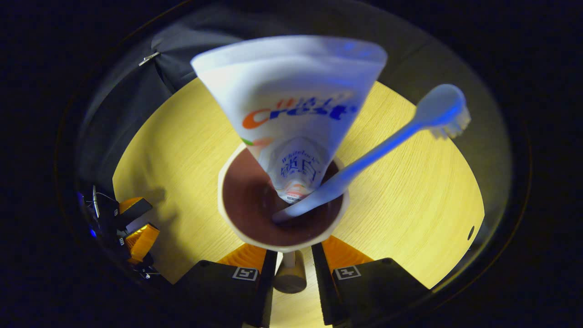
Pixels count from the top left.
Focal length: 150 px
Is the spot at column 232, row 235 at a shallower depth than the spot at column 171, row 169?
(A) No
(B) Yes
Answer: (B) Yes
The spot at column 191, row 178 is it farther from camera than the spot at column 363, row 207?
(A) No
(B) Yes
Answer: (B) Yes
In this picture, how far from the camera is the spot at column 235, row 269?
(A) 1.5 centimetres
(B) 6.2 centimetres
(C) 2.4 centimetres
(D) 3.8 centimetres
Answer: (B) 6.2 centimetres
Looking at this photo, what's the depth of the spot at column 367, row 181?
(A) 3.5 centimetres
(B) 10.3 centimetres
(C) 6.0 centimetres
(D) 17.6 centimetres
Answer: (D) 17.6 centimetres
